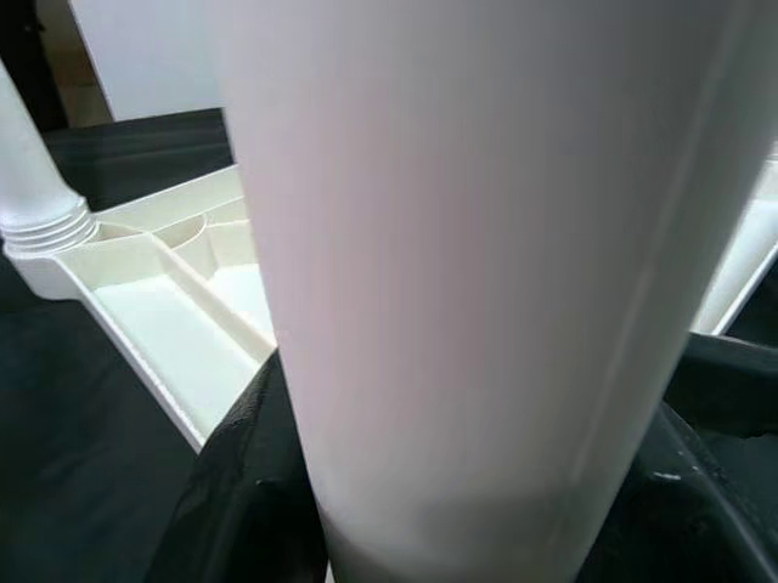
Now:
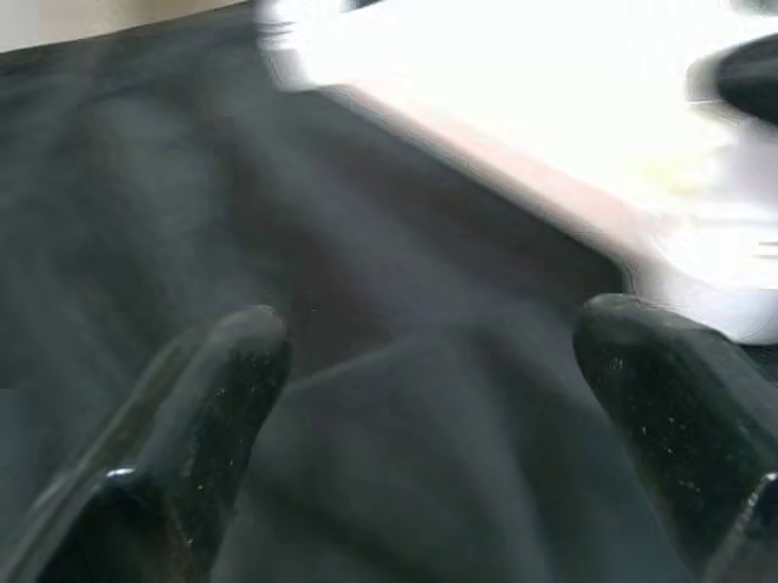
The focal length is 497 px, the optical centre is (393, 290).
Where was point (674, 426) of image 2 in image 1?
on the gripper
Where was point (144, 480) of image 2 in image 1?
on the gripper
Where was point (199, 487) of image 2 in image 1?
on the gripper
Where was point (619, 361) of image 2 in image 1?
on the gripper
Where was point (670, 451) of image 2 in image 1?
on the gripper
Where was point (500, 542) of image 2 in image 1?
out of view
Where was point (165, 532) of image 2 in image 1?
on the gripper
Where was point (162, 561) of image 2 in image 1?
on the gripper
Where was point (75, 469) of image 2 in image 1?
on the gripper
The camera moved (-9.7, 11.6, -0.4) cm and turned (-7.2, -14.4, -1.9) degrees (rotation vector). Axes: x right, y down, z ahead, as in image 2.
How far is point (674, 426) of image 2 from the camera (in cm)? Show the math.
In image 1: it moves with the camera, so can't triangulate
Depth by eye ≈ 7.0 cm
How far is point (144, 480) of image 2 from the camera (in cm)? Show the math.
In image 1: it moves with the camera, so can't triangulate
Depth by eye ≈ 5.7 cm
